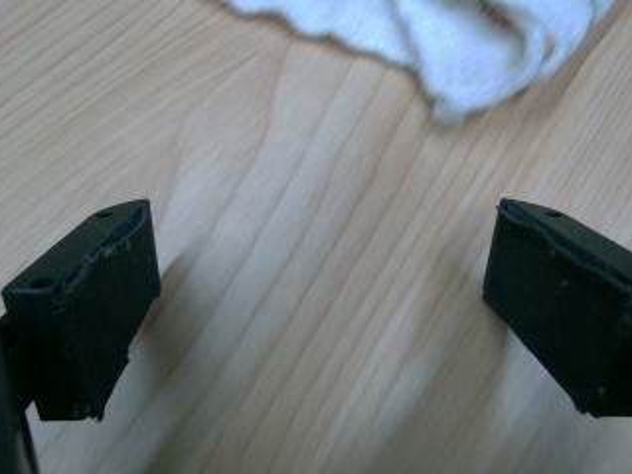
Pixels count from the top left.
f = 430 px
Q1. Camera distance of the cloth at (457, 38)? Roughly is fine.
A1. 0.14 meters.

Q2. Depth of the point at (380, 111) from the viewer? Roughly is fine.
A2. 0.12 meters.

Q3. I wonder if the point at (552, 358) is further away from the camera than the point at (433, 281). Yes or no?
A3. No.

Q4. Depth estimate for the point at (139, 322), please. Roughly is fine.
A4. 0.08 meters.

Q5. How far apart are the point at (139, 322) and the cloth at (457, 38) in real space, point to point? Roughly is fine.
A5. 0.13 meters.

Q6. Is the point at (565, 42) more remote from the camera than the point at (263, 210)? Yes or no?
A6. Yes.

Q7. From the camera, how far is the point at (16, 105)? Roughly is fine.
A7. 0.12 meters.

